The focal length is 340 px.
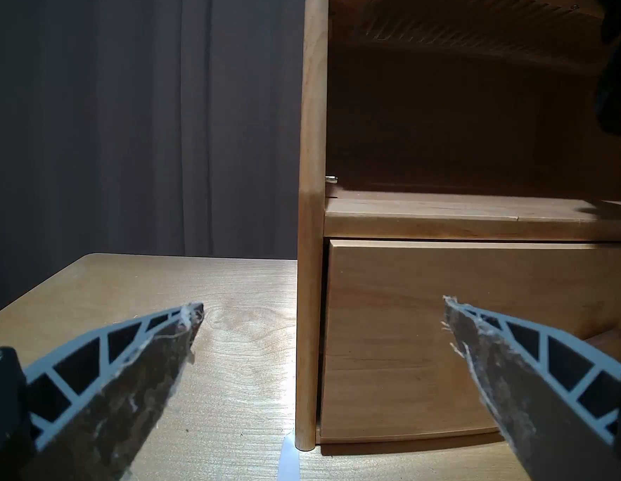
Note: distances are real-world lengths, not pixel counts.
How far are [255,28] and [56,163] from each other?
0.71 metres

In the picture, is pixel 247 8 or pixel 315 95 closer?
pixel 315 95

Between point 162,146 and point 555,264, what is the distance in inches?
38.98

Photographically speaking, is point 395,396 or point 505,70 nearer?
point 395,396

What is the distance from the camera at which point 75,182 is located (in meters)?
0.97

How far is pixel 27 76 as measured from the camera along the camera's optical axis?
2.865ft

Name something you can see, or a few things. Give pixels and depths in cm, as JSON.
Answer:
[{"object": "door", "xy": [447, 12], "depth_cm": 26.0}]

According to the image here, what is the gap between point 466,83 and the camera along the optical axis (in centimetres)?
49.1

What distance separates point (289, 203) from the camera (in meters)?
1.02

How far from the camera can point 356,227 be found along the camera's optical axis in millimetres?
186

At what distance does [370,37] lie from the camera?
0.34 meters

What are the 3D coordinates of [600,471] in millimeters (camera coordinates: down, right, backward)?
(43, 51, -48)

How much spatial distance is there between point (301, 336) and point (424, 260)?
84 millimetres

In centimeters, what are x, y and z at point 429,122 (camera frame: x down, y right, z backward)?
(-18.4, 18.7, -51.1)

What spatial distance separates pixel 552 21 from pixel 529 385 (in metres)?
0.33

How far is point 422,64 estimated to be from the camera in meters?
0.48

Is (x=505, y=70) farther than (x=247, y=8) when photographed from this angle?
No

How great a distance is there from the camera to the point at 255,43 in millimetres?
897
